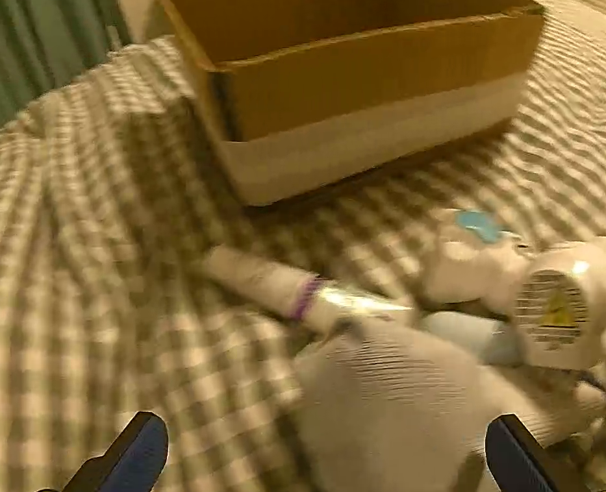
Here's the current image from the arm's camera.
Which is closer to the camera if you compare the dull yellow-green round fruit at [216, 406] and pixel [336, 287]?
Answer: This image doesn't seem to have a dull yellow-green round fruit in it.
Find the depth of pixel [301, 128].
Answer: 0.195 m or so.
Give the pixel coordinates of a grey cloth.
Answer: [399, 418]
